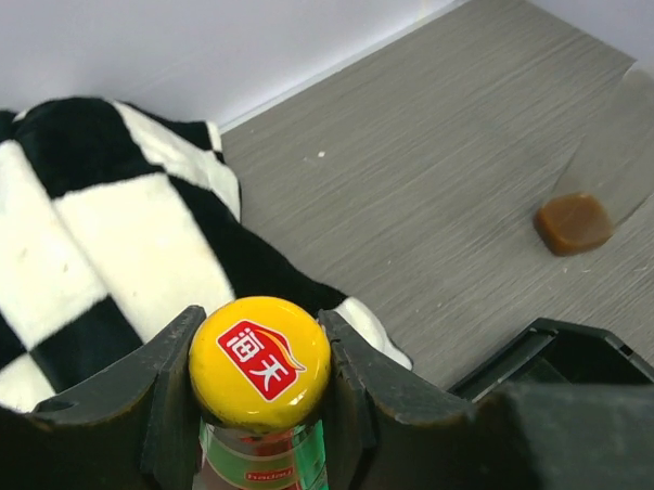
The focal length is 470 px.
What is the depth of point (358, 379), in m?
0.088
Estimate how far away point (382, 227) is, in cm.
49.5
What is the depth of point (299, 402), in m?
0.100
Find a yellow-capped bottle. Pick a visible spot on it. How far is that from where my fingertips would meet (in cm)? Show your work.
Where the fingertips would meet: pixel (259, 319), depth ≈ 14.9 cm
Yellow-capped bottle: pixel (259, 357), depth ≈ 10.4 cm
Ahead = object depth - fingertip depth = 10.4 - 14.9 = -4.5 cm
Right of the fingertips ≈ 0.1 cm
Down from the fingertips ≈ 0.3 cm
Total distance = √(ahead² + right² + down²) = √((-4.5)² + 0.1² + 0.3²) = 4.5 cm
